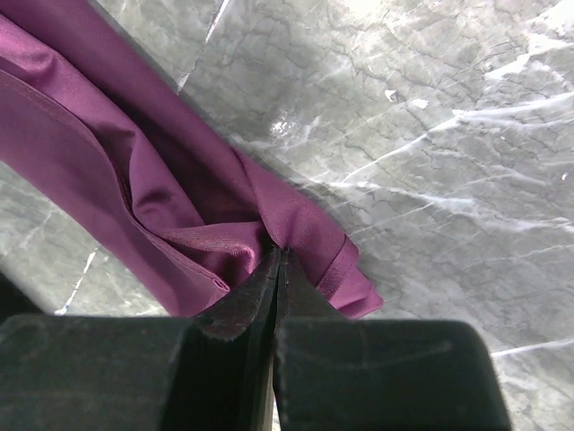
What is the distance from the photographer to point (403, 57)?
0.12 metres

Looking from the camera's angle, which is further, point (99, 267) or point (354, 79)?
point (99, 267)

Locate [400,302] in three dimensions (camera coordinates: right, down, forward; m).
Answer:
(0.049, 0.041, 0.162)

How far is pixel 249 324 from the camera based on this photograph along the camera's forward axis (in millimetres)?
73

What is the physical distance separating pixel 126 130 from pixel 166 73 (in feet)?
0.10

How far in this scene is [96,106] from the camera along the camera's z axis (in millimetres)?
148

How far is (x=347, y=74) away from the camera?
0.13 m

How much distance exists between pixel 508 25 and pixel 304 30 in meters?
0.07

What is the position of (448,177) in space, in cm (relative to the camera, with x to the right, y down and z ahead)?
(5.9, -1.4, 13.3)

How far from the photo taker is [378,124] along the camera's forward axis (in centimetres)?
13.3

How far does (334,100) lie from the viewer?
133 millimetres

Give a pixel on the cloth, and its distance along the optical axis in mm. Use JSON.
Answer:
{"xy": [152, 180], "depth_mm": 148}

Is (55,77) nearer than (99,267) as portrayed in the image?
Yes

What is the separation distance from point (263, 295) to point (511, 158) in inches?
3.95

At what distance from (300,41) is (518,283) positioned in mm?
128

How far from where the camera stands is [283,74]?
134 mm

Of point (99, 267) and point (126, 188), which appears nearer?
point (126, 188)

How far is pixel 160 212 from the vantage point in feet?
0.51
